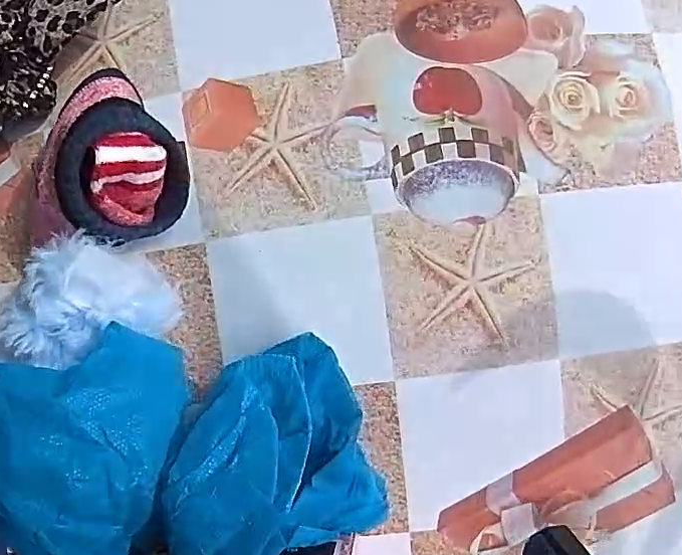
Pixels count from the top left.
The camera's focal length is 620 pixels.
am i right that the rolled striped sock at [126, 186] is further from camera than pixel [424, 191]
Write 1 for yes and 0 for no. 0
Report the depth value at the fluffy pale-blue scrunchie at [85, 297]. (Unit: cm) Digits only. 19.7
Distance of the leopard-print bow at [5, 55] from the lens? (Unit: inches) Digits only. 8.4
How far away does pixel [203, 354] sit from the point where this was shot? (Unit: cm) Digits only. 24.0
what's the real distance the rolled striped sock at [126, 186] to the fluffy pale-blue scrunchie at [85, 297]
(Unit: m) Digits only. 0.040
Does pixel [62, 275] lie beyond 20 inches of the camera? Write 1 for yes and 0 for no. 0
